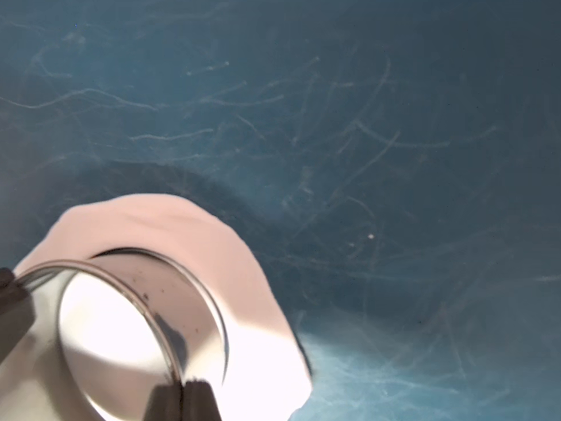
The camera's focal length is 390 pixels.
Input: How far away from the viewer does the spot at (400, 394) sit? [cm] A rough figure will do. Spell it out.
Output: fourteen centimetres
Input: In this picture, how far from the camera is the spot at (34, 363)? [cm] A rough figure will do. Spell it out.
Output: twelve centimetres
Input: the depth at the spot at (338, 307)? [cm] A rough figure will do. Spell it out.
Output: thirteen centimetres
